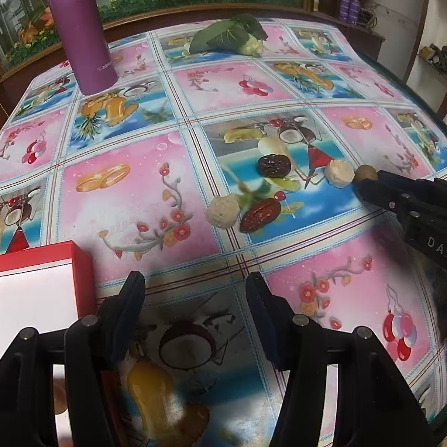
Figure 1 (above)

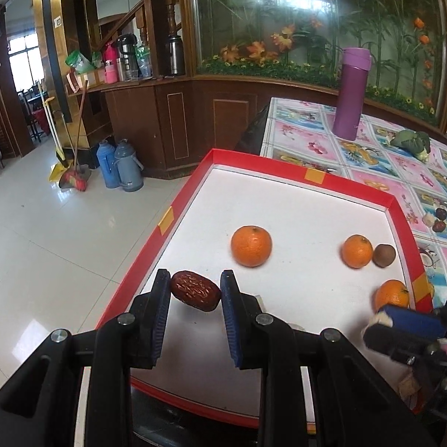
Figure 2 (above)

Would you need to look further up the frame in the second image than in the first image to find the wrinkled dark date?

no

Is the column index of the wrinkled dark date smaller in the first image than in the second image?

no

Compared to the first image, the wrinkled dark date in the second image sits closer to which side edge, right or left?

left

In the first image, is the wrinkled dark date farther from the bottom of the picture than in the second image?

yes

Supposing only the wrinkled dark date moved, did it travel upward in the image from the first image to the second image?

no

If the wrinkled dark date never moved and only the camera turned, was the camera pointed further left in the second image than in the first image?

no

